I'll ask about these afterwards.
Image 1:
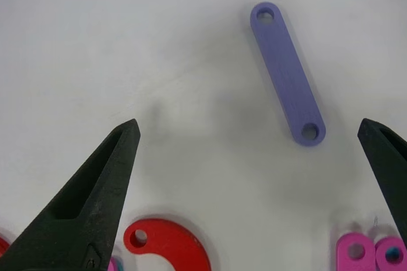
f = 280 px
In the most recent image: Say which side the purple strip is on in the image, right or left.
right
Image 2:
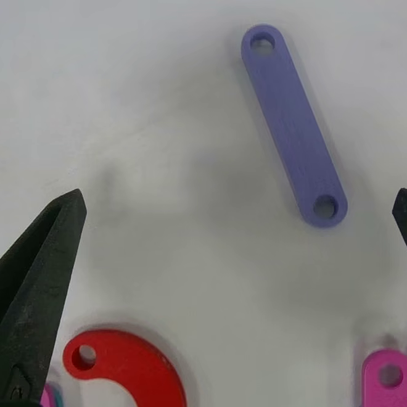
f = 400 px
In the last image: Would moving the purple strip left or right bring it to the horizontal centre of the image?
left
